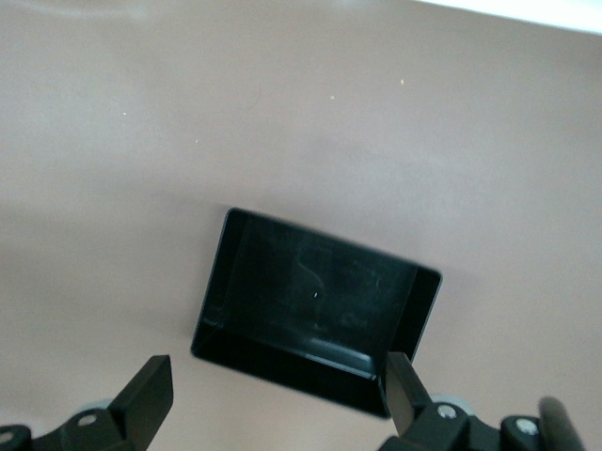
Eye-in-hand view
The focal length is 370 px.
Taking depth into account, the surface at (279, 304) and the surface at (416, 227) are 267 millimeters apart.
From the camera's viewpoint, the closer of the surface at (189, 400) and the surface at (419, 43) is the surface at (419, 43).
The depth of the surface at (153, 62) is 613 millimeters.
